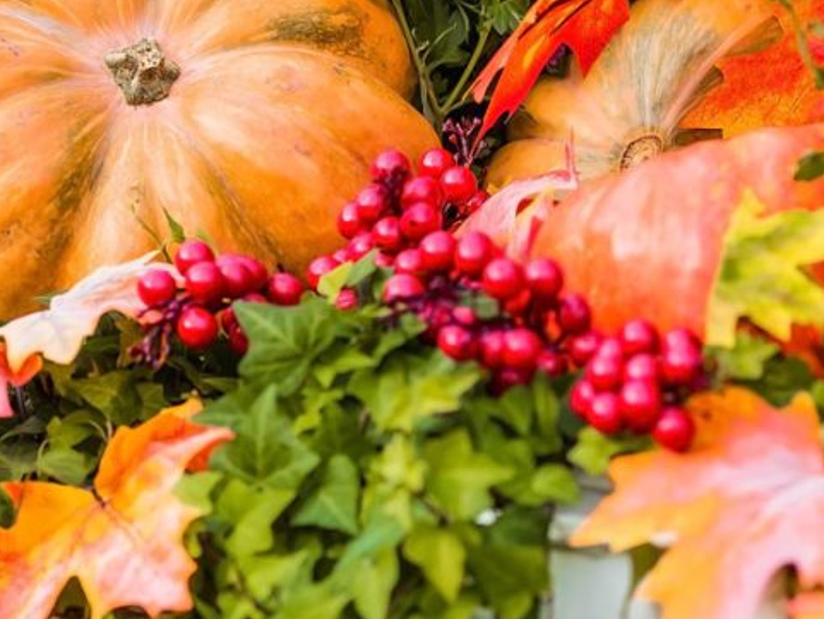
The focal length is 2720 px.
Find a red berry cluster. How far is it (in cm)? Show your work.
Position in the image: (209, 294)
Endpoints: (141, 304), (302, 283)
Apparent size = sqrt((302 - 141)^2 + (304 - 283)^2) = 162 px
Physical size: about 5.9 cm
Distance = focal length * physical size / apparent size = 2720 * 5.9 / 162 = 99.1 cm
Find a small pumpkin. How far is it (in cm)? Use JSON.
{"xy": [110, 100], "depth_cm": 111.1}
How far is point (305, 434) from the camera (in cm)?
94.8
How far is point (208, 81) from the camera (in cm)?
110.9
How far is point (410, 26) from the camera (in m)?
1.171
